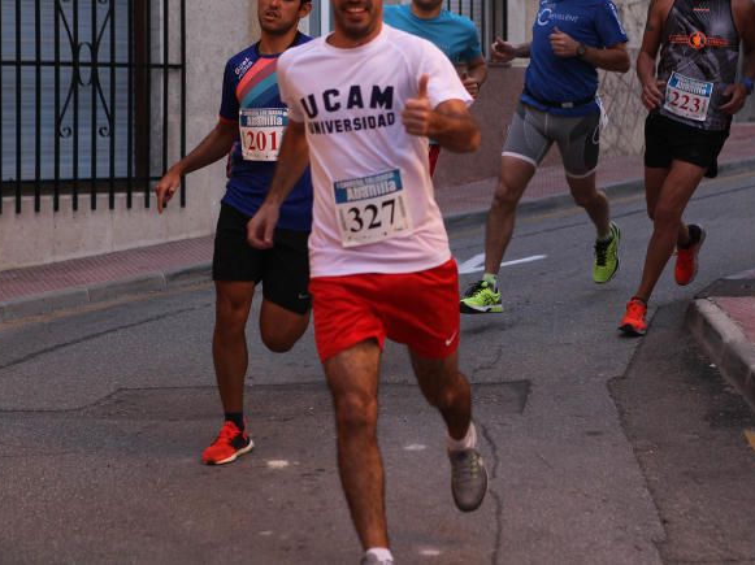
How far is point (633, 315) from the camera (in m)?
8.859
